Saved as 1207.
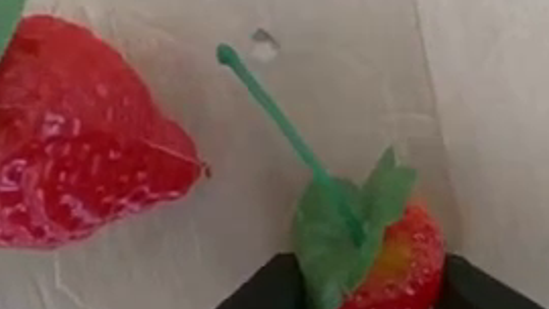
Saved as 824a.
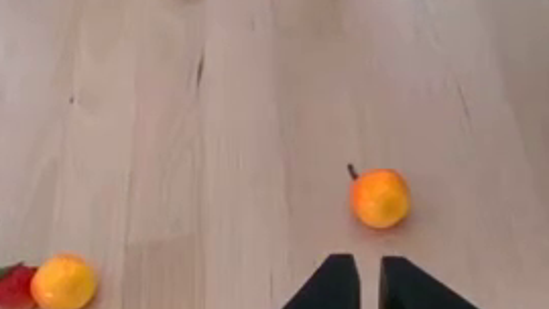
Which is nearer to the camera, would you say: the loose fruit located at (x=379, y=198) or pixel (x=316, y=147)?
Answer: The loose fruit located at (x=379, y=198).
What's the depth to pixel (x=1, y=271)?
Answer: Roughly 36.0 centimeters.
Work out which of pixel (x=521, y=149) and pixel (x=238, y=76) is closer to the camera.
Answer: Pixel (x=521, y=149).
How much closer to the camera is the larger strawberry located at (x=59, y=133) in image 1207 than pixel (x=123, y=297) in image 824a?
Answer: 28.1 centimeters.
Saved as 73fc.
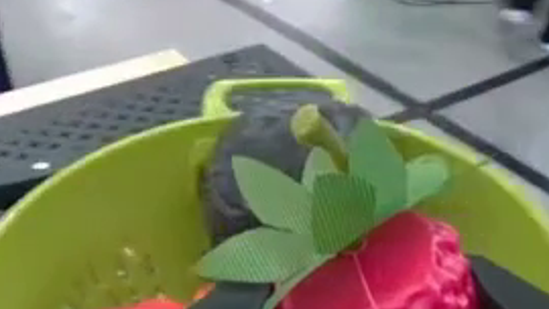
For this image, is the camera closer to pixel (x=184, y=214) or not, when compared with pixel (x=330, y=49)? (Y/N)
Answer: Y.
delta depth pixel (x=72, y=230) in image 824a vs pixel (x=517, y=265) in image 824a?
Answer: Roughly 5.6 centimeters.
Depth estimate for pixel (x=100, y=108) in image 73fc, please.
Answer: Roughly 37.3 centimeters.
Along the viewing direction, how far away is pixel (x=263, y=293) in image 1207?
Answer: Roughly 8.8 centimeters.
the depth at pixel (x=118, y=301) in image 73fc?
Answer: Roughly 20.6 centimeters.
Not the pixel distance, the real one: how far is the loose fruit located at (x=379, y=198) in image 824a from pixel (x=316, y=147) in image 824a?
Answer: Roughly 6.8 centimeters.
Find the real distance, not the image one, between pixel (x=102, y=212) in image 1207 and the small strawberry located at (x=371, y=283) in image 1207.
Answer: Roughly 3.8 centimeters.
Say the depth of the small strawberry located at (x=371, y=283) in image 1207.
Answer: Roughly 9.2 centimeters.
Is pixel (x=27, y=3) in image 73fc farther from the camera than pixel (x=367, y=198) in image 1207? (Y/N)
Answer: Y.
